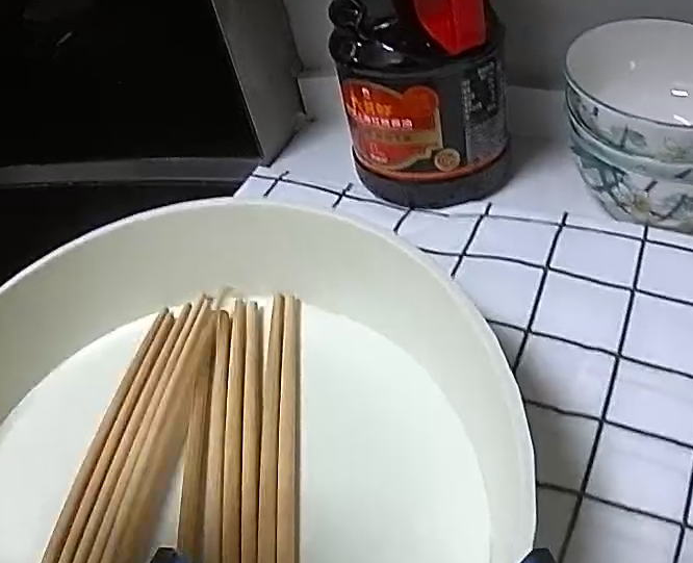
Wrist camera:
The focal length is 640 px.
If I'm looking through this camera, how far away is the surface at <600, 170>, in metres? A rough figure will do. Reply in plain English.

The camera is 0.32 meters from the surface at <600, 170>.

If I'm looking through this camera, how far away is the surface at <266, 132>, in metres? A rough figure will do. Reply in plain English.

The camera is 0.46 meters from the surface at <266, 132>.

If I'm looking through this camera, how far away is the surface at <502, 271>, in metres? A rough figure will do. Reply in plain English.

The camera is 0.33 meters from the surface at <502, 271>.

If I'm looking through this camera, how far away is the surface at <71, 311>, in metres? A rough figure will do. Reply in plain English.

The camera is 0.32 meters from the surface at <71, 311>.

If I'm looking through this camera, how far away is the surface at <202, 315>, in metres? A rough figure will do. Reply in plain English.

The camera is 0.32 meters from the surface at <202, 315>.

